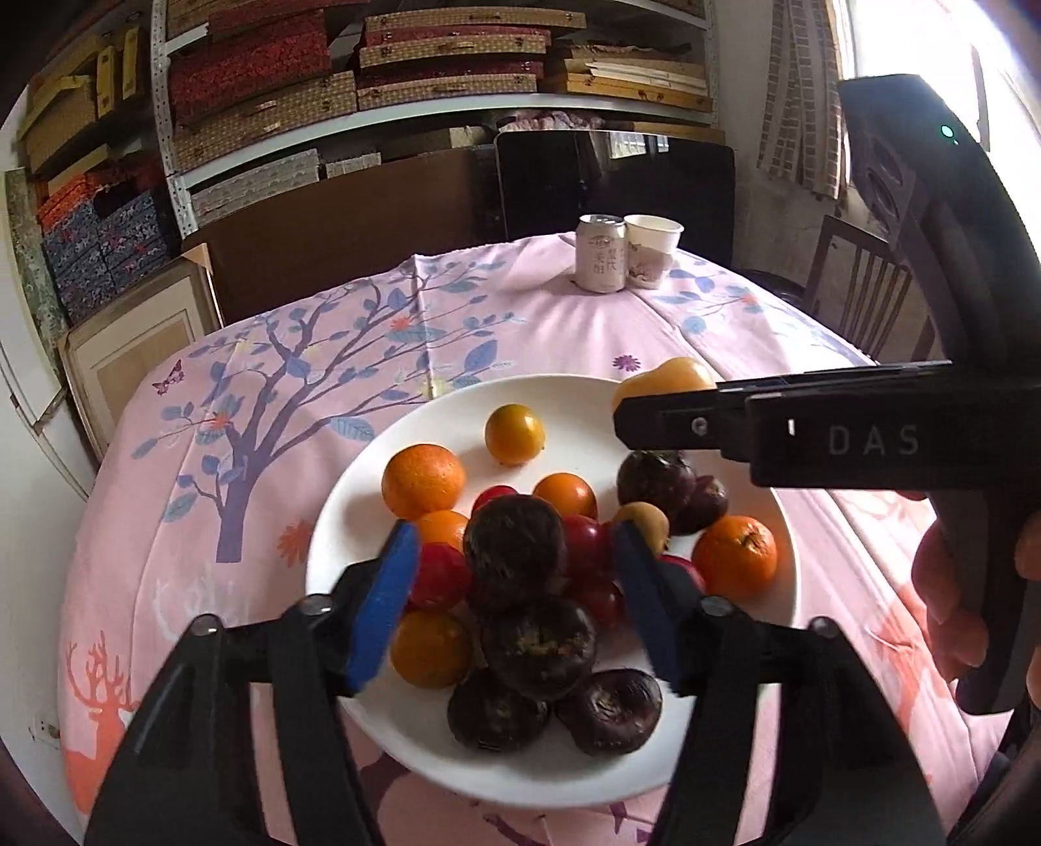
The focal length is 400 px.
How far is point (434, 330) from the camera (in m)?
0.42
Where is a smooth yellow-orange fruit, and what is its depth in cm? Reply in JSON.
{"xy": [514, 436], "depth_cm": 24.1}
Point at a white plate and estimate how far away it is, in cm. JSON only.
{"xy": [399, 715], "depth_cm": 13.7}
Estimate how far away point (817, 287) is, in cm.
69.0
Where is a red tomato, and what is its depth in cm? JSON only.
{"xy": [442, 576], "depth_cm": 15.7}
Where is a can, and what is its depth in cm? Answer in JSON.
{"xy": [602, 233], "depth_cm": 41.8}
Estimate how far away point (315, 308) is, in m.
0.47
